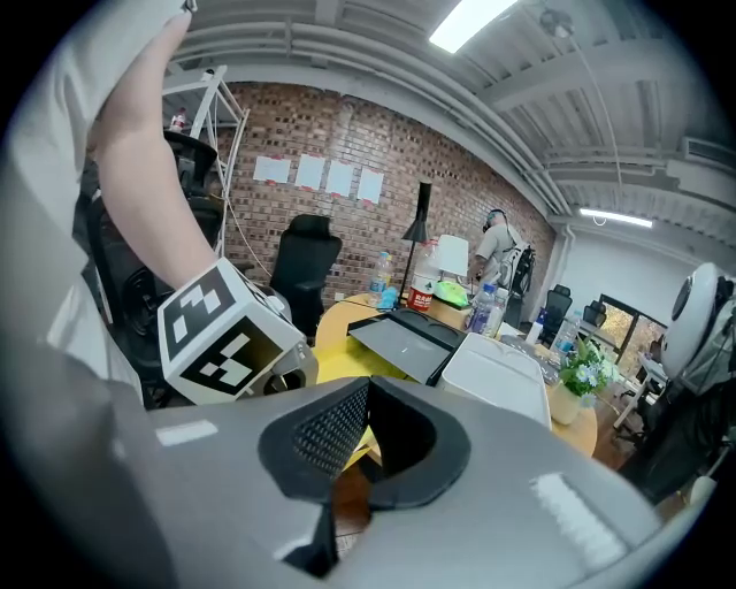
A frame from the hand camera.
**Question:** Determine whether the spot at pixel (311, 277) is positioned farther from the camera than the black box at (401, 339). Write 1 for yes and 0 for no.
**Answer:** 1

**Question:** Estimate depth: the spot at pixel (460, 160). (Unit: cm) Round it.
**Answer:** 159 centimeters

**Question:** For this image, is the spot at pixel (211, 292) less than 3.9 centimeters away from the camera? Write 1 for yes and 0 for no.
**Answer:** 0

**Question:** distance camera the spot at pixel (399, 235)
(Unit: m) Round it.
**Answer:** 1.73 meters

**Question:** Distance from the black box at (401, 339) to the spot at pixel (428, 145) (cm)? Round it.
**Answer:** 203 centimeters

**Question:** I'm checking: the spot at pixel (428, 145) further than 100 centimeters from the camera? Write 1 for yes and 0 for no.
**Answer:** 1

